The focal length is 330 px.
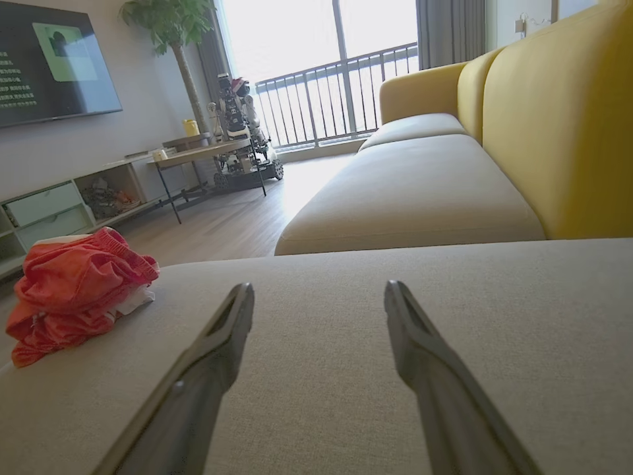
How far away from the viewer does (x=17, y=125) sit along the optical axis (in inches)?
81.45

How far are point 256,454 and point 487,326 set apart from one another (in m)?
0.224

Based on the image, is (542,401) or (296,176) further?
(296,176)

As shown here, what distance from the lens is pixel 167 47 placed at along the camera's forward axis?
3509 millimetres

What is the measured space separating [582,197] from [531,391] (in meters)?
0.468

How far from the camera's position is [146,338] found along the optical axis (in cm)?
39.1

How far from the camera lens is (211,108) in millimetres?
3078

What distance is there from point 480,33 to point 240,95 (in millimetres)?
2355

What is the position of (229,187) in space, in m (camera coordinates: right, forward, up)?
(-0.862, 3.249, 0.492)

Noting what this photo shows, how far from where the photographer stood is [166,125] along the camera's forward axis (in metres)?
3.407

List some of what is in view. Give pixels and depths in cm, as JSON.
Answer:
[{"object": "garment", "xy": [76, 289], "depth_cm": 38.1}, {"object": "table", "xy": [202, 156], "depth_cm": 235.8}]

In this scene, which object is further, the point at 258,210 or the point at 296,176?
the point at 296,176

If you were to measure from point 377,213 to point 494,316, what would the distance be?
0.443 m

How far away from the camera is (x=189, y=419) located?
0.062 m

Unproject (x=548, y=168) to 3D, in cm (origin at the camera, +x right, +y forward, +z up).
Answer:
(44.7, 63.2, 13.2)

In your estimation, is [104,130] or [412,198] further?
[104,130]

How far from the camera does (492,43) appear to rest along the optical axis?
2.867m

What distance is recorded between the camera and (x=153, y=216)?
9.537 feet
